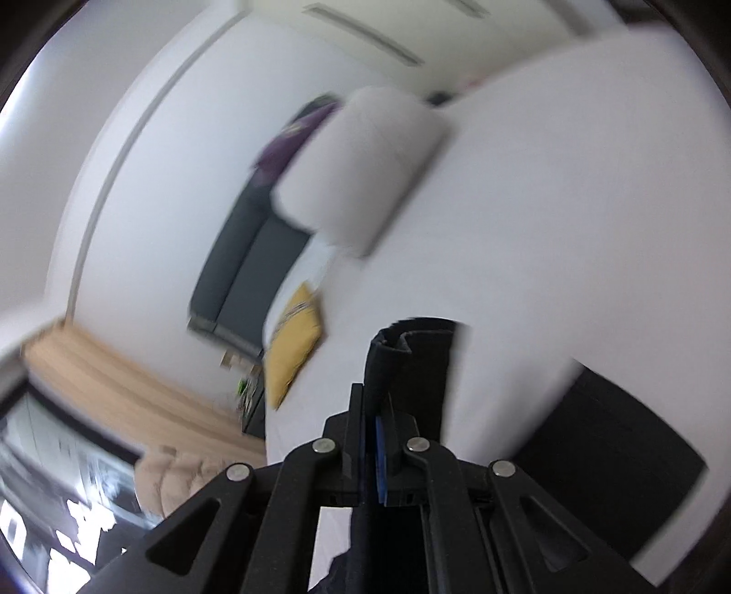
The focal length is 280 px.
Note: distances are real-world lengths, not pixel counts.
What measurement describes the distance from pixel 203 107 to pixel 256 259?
147.5cm

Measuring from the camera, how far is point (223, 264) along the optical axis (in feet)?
6.44

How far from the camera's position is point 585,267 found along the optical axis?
0.27 metres

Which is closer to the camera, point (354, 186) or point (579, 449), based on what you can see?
point (579, 449)

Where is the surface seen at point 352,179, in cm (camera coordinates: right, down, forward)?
(-5.0, -43.9, 82.5)

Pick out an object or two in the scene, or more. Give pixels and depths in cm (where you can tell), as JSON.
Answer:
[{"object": "white pillow", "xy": [361, 169], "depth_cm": 81.5}, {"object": "yellow cushion", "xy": [295, 338], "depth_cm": 107.2}, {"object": "pant leg", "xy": [407, 361]}, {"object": "dark sofa", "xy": [247, 256], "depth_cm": 203.0}]

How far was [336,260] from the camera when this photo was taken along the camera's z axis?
54.88 inches

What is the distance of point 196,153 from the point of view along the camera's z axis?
1.67 metres

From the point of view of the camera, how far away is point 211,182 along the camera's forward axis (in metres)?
1.79

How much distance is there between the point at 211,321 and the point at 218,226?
0.78m

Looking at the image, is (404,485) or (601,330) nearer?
(404,485)

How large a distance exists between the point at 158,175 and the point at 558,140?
8.498 ft

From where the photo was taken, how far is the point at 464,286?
468mm

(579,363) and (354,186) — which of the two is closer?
(579,363)

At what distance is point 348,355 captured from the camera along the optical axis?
76.0 cm

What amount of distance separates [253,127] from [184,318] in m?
1.71

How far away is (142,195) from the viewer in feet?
5.31

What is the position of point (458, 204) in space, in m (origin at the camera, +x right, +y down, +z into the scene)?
(0.214, -0.266, 0.610)
